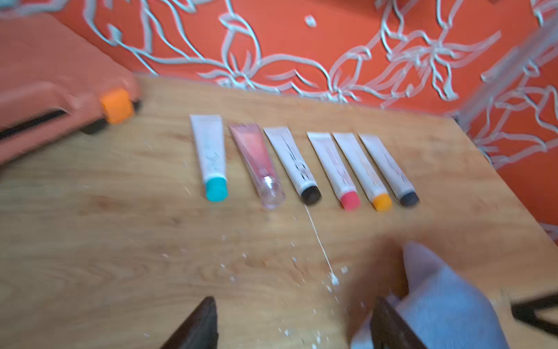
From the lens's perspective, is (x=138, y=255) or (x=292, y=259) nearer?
(x=138, y=255)

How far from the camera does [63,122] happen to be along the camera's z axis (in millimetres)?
275

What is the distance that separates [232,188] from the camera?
344mm

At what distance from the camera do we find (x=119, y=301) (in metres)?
0.23

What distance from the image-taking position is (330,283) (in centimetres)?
29.7

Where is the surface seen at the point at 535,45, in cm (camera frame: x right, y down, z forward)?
(65.4, -30.7, 56.3)

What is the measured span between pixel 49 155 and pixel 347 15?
1.670ft

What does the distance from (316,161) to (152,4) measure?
1.135 ft

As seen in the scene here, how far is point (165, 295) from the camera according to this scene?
0.25 m

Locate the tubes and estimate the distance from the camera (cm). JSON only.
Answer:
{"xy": [293, 160], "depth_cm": 39.4}

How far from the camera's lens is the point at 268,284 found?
0.913ft

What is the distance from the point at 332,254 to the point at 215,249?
0.514 feet

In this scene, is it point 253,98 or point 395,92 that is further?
point 395,92

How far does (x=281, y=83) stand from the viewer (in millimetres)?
510

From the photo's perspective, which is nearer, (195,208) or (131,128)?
(195,208)

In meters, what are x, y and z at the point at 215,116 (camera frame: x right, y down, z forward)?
(-0.111, -0.097, 0.424)

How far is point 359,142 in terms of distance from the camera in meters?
0.50

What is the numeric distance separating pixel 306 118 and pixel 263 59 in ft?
0.45
